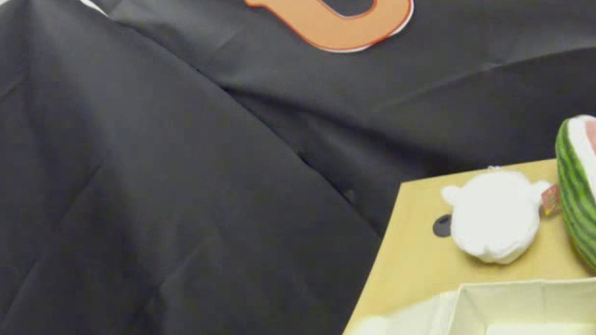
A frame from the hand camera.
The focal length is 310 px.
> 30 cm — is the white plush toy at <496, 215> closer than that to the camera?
nope
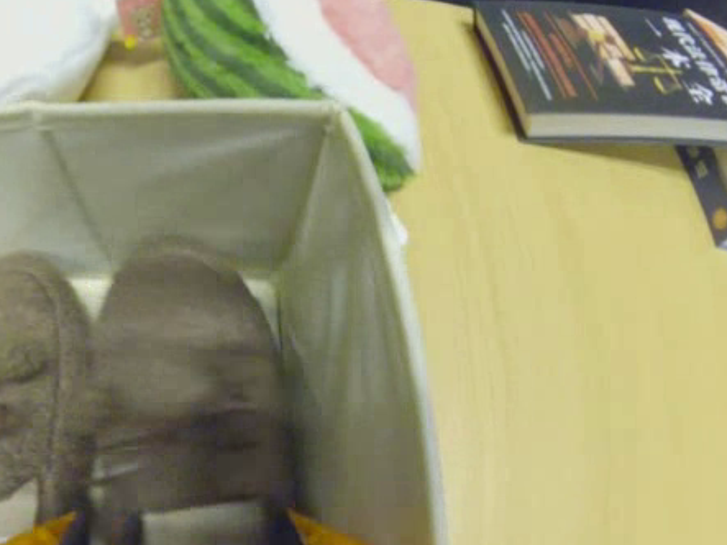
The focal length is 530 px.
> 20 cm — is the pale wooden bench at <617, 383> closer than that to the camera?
nope
